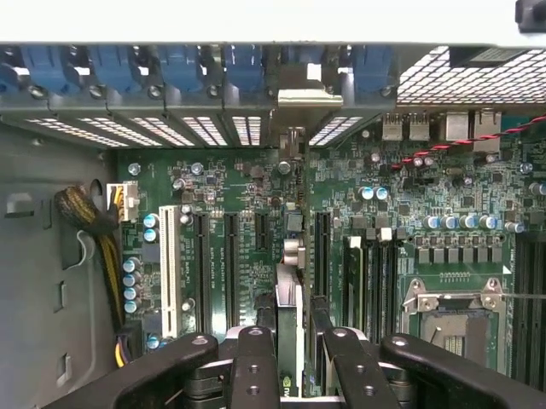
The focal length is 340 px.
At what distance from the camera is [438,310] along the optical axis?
0.234 metres

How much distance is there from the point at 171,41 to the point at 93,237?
0.501ft

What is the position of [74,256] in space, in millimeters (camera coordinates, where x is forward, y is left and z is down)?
(181, 107, 26)

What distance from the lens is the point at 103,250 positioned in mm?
207

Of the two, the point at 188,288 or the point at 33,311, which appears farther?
the point at 188,288

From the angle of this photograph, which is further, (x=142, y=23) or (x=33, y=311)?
(x=33, y=311)

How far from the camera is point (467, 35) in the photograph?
79mm

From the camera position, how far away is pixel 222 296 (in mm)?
229

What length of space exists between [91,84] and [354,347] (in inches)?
4.73

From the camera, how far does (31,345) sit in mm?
148

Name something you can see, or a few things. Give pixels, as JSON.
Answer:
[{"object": "gpu", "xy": [287, 294]}]

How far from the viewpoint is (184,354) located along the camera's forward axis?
93 millimetres

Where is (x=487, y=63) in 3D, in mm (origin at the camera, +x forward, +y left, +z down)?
(100, -65, -44)

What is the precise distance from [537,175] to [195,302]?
255mm

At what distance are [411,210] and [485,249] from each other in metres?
0.057

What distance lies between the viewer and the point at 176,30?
76mm

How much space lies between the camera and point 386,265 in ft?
0.757

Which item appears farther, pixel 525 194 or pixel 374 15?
pixel 525 194
